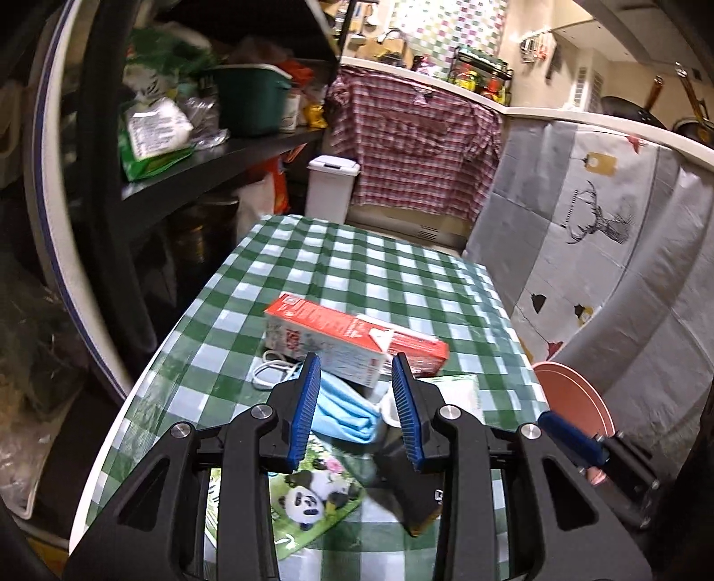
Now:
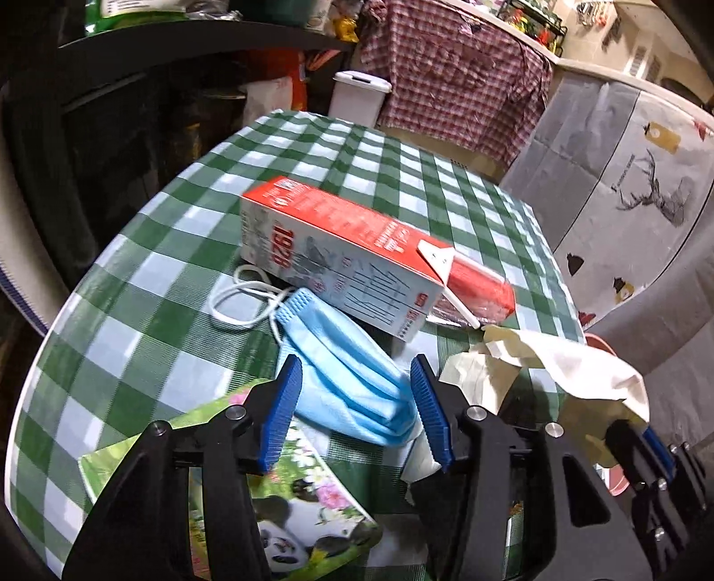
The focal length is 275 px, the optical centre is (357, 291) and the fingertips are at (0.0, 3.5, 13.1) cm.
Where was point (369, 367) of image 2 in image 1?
[348, 401]
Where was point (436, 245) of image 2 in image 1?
[382, 329]
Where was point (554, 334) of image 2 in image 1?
[495, 369]
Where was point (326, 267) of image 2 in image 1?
[319, 349]
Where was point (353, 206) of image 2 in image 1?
[331, 312]
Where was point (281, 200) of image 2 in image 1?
[289, 312]
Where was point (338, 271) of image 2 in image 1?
[326, 351]
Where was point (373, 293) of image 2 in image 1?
[347, 362]
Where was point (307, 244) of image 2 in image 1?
[306, 337]
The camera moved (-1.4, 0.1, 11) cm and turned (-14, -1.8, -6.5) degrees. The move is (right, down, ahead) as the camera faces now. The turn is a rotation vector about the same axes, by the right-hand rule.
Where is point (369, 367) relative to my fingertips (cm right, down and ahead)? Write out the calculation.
In image 1: (348, 401)
Lens distortion: too large to triangulate
Estimated depth: about 13.1 cm
Right of the camera = (x - centre x) * depth / focal length = (369 - 357) * 13.1 / 275 = 0.6 cm
Down from the camera = (y - centre y) * depth / focal length = (367 - 291) * 13.1 / 275 = 3.6 cm
Offset = (right, down, depth) - fingertips = (0.6, 3.6, 13.1) - (0.0, 3.5, 13.1) = (0.6, 0.1, 0.0) cm
If I closed now, would that point be between the fingertips? yes
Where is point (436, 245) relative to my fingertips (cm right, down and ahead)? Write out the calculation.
In image 1: (382, 329)
Lens distortion: too large to triangulate
Estimated depth: about 14.3 cm
Right of the camera: about 4.3 cm
Down from the camera: about -2.5 cm
Offset = (right, down, depth) - fingertips = (4.3, -2.5, 14.3) - (0.0, 3.5, 13.1) = (4.3, -6.0, 1.2) cm
If I closed now, would that point be between the fingertips? no
